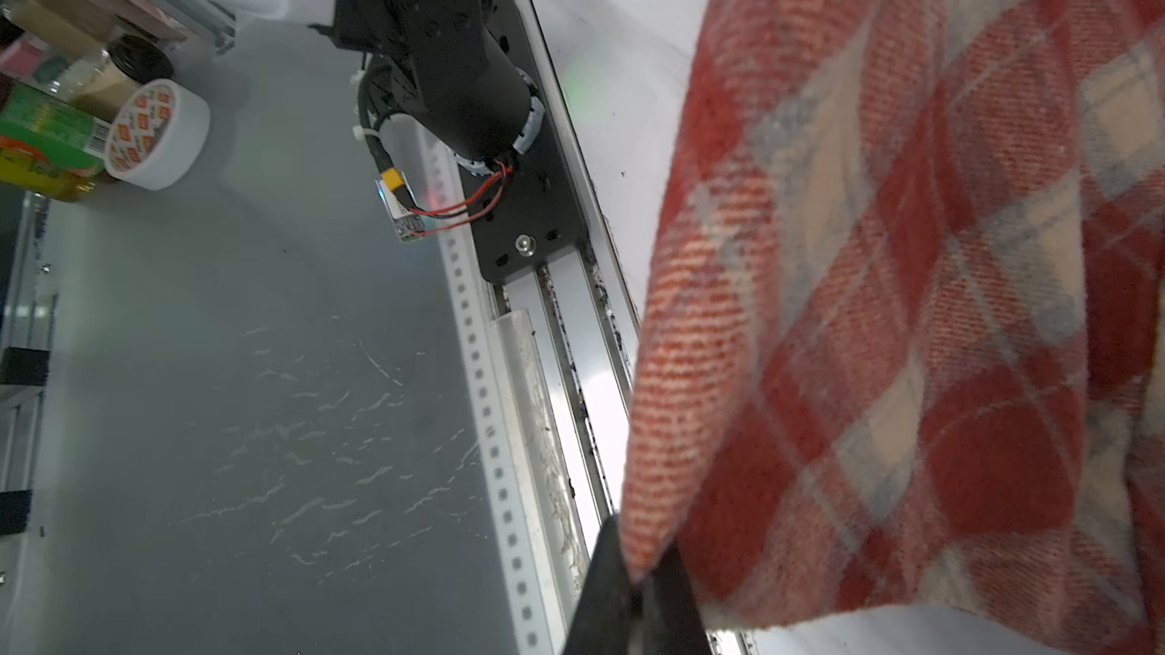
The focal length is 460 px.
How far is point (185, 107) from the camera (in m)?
0.41
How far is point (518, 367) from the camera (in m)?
0.27
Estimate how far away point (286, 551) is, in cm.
27.8
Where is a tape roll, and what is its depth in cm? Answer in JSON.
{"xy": [158, 137], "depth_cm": 40.3}
